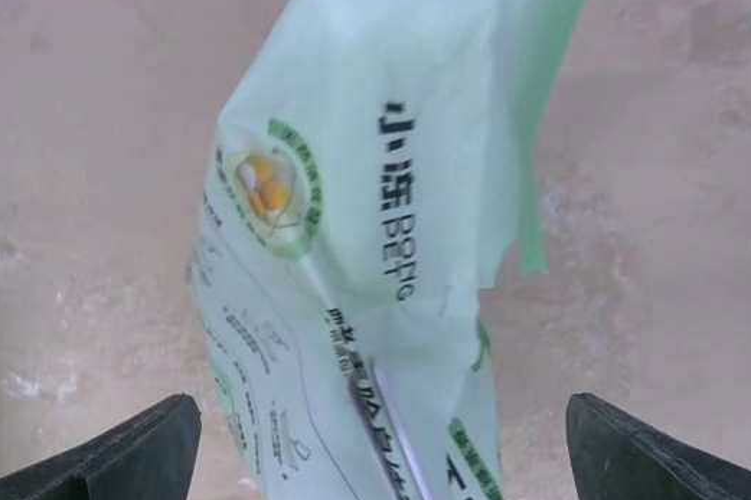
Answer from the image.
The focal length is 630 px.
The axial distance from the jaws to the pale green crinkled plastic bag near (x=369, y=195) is 3.0 in.
